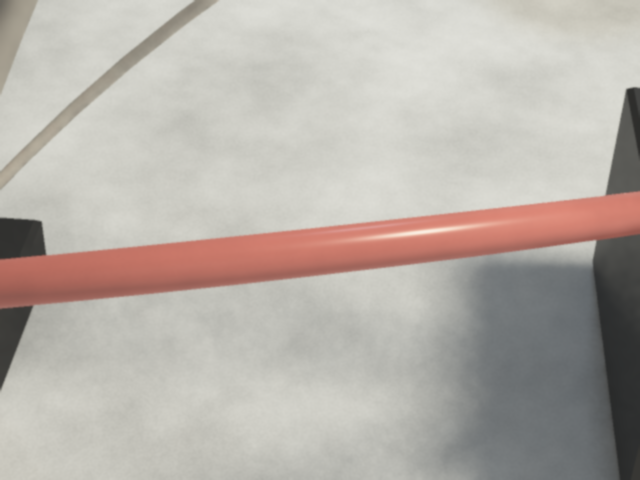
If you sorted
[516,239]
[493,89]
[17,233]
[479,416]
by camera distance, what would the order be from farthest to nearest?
[493,89] → [17,233] → [479,416] → [516,239]

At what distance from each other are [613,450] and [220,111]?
235 mm

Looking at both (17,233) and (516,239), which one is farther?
(17,233)

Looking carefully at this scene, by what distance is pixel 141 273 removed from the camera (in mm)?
281

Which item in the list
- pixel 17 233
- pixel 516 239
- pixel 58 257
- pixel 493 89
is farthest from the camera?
pixel 493 89

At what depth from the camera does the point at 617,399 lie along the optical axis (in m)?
0.419

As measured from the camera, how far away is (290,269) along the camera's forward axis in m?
0.285

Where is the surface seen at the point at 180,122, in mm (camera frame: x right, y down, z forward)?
(-59, -50, 560)

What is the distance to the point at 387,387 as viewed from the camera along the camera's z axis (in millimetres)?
438

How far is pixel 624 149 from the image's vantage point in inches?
17.26

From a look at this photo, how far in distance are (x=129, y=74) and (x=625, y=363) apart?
0.277 m

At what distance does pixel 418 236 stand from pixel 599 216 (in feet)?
0.169

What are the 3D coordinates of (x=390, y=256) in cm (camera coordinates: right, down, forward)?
(1.6, 0.4, 29.1)

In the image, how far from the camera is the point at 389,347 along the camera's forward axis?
453 mm

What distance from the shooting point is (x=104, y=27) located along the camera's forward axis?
2.039 ft

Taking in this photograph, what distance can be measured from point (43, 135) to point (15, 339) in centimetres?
7.0

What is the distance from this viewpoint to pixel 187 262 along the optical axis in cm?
28.1

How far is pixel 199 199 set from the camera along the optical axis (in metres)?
0.517

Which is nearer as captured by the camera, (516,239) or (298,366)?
(516,239)

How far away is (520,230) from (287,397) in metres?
0.151

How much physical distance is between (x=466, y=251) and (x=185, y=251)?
0.210ft

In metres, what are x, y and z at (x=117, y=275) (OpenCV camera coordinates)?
(-0.043, 0.008, 0.281)

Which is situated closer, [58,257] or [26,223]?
[58,257]
